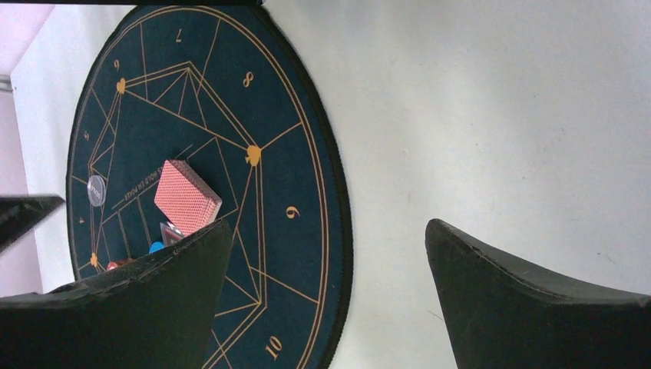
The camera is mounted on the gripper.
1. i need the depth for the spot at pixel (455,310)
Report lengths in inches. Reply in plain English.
The spot at pixel (455,310) has a depth from the camera of 4.4 inches.
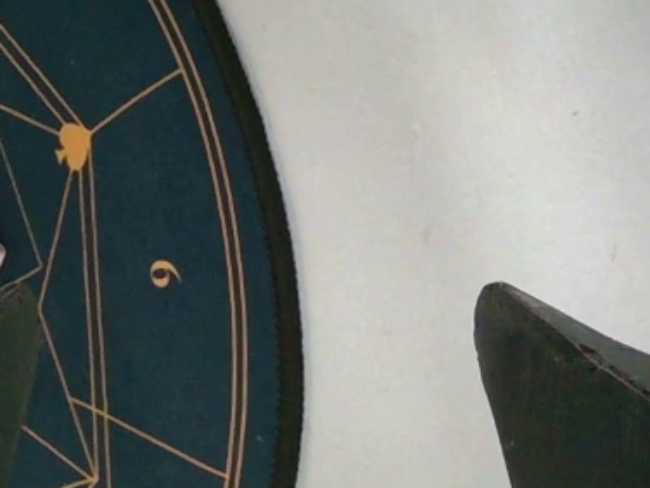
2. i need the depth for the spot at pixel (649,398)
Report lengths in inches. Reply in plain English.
The spot at pixel (649,398) has a depth from the camera of 3.5 inches.
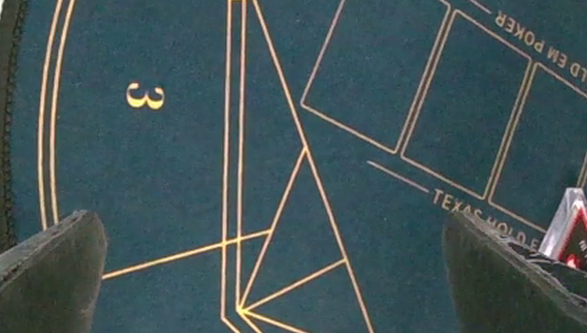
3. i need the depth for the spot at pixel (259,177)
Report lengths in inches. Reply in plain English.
The spot at pixel (259,177) has a depth from the camera of 11.3 inches.
